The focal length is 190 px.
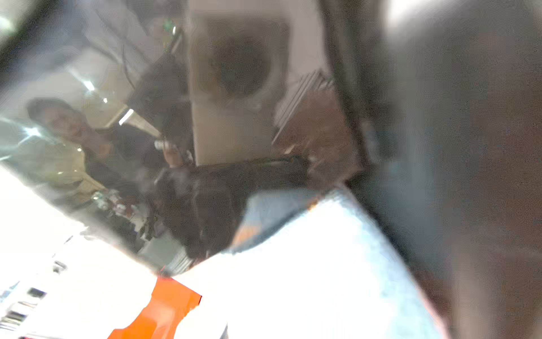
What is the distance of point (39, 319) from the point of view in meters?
0.130
